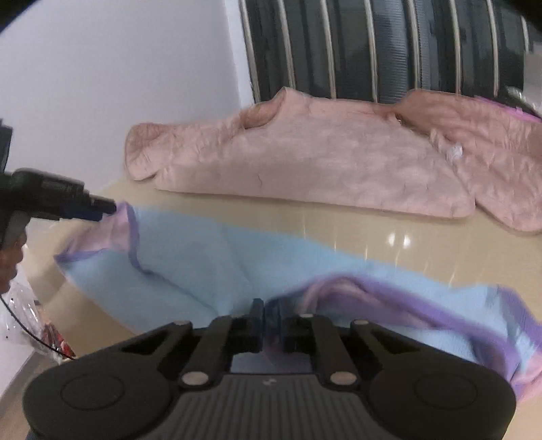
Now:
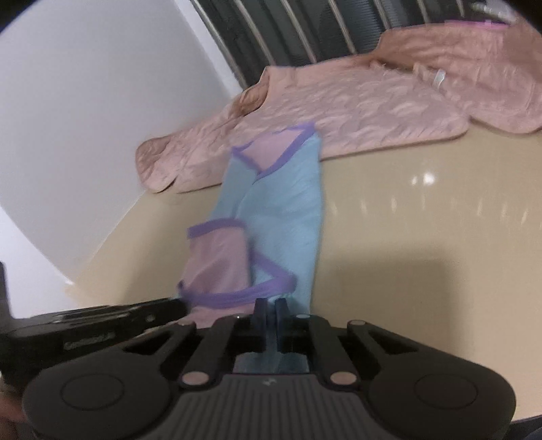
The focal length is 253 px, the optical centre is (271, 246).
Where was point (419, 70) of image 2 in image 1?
[435, 137]
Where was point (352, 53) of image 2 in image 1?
[374, 100]
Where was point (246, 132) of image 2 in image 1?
[242, 147]
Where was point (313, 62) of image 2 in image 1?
[333, 97]
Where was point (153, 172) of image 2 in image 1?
[138, 157]
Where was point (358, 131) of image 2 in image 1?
[358, 184]
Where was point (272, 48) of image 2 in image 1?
[297, 71]
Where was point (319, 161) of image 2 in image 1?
[310, 204]
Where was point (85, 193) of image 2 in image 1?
[66, 156]
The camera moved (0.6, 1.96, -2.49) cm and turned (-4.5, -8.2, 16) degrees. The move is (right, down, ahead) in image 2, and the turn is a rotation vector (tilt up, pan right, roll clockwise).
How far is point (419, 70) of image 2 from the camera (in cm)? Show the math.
Match in image 1: (435, 137)
Lens distortion: too large to triangulate
Estimated depth ~ 37.2 cm
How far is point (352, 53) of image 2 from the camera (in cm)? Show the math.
Match in image 1: (374, 100)
Lens distortion: too large to triangulate
Estimated depth ~ 57.4 cm
